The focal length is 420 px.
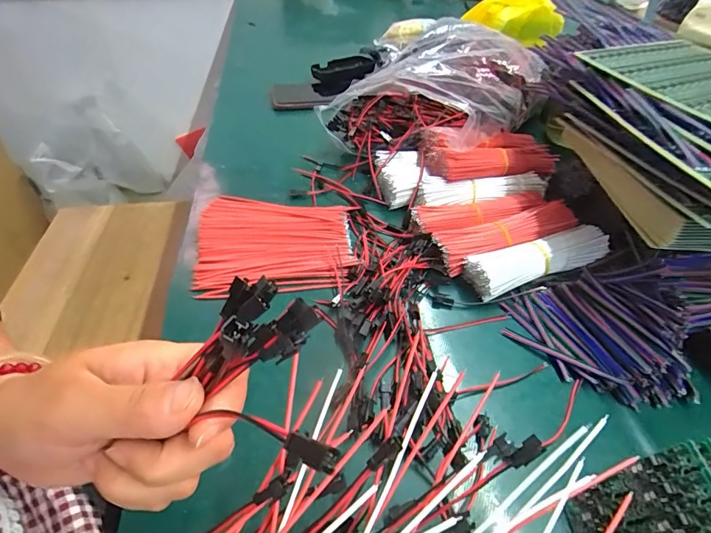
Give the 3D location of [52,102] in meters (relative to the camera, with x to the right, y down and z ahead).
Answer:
(-0.992, -0.538, 1.368)

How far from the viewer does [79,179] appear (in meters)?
1.391

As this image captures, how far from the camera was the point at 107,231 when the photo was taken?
771 millimetres

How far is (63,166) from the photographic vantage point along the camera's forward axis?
1318 millimetres

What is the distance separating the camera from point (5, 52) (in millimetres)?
1283

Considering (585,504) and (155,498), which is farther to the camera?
(585,504)

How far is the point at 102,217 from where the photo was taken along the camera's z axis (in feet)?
2.564

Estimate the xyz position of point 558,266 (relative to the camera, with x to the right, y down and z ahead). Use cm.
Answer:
(19.2, 0.0, 39.4)

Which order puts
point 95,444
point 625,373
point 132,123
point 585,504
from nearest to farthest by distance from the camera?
point 95,444, point 585,504, point 625,373, point 132,123

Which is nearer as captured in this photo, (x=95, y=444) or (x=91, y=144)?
(x=95, y=444)

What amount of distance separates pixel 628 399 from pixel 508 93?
0.372 m

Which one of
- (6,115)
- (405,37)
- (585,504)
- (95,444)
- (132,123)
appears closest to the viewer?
(95,444)

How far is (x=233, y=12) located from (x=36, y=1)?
1.950ft

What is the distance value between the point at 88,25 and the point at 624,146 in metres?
1.609

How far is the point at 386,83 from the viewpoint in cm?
43.3

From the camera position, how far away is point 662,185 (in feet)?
1.049

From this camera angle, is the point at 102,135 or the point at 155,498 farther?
the point at 102,135

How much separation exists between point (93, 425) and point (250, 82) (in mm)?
1340

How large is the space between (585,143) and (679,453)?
283 mm

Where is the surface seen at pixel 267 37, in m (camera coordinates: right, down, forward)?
(-0.261, -0.679, 1.233)

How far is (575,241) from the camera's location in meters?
0.400

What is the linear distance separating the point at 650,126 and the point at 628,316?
0.148 m

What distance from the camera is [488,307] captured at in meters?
0.375
